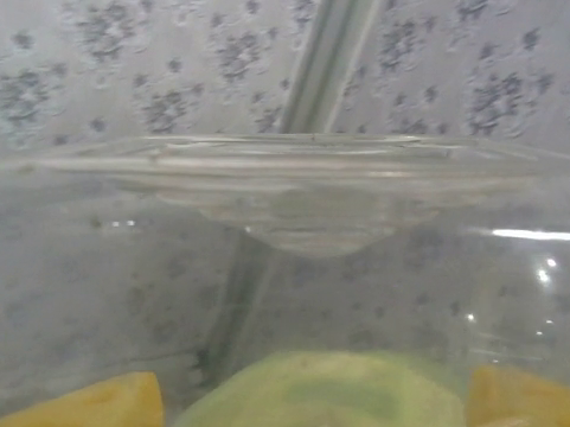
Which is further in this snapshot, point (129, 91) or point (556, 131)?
point (129, 91)

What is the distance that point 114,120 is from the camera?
0.428m

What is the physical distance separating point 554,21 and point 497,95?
0.183ft

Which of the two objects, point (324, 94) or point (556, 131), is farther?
point (324, 94)

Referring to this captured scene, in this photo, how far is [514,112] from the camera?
307mm

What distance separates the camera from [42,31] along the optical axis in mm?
361

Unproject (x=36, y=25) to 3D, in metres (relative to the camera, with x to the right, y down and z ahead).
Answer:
(-0.187, -0.142, 0.357)

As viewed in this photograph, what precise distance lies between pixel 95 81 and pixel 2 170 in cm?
11.3

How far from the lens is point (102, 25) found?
37.6cm

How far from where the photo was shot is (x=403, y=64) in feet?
1.291

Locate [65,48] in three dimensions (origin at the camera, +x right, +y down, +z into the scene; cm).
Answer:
(-17.3, -13.1, 37.5)

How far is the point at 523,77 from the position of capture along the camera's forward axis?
0.301 metres

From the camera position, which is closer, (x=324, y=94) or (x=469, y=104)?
(x=469, y=104)

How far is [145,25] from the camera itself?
38.9cm

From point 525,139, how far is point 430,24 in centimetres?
13.0

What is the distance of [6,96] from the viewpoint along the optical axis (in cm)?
37.9

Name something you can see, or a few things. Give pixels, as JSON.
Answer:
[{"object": "clear squarish plastic bottle", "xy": [308, 254]}]

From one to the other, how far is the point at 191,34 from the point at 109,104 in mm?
95
